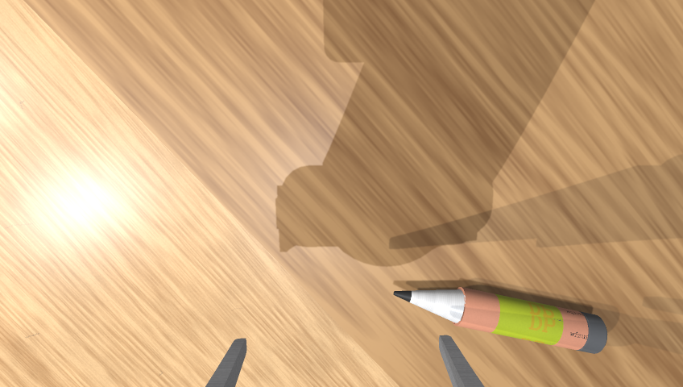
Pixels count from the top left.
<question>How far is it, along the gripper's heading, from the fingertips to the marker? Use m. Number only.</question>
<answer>0.05</answer>
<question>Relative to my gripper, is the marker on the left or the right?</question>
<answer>right</answer>
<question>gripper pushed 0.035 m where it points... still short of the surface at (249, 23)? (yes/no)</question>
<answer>Yes</answer>
